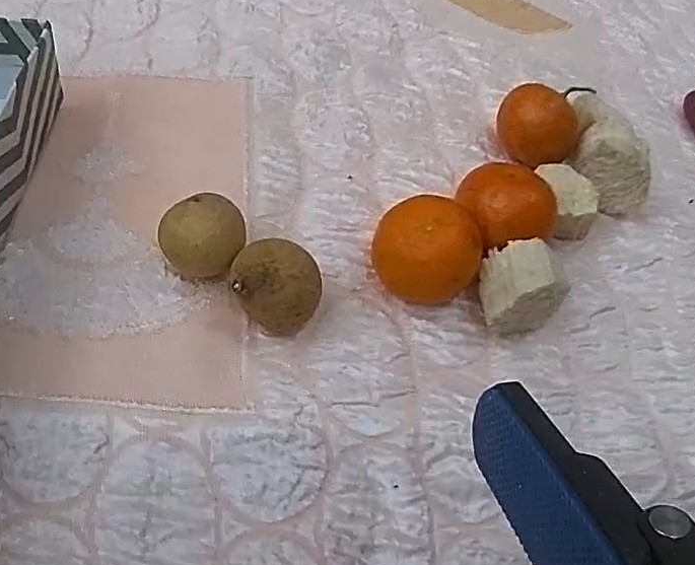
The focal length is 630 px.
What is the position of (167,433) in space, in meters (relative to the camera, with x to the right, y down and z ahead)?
(-0.044, 0.039, 0.152)

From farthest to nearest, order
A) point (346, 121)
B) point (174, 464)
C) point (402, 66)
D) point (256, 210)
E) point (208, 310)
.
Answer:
point (402, 66) > point (346, 121) > point (256, 210) > point (208, 310) > point (174, 464)

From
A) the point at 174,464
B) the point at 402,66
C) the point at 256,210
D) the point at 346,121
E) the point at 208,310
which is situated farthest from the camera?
the point at 402,66

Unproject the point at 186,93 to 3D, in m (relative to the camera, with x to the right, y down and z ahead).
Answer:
(-0.059, -0.071, 0.221)

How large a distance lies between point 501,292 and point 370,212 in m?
0.05

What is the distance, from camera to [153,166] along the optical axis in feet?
0.65

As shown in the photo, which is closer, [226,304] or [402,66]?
[226,304]

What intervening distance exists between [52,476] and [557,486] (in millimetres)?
116

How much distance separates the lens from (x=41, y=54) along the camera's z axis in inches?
6.75

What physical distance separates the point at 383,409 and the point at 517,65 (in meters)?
0.19

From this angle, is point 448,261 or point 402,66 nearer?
point 448,261

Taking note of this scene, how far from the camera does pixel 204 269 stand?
0.17 meters

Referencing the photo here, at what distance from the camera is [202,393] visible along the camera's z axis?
16.0cm

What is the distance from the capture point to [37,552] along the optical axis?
0.415 feet

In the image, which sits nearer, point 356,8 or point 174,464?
point 174,464

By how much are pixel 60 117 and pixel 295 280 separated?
0.373ft

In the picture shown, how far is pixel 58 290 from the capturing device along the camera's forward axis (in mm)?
166

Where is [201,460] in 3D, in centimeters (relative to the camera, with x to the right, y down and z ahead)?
(-3.5, 4.5, 15.0)

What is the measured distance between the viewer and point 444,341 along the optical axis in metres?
0.19

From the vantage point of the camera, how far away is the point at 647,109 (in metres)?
0.29

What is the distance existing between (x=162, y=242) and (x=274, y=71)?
0.11 metres

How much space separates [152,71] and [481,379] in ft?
0.54

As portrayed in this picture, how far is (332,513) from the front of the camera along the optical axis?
0.15 meters
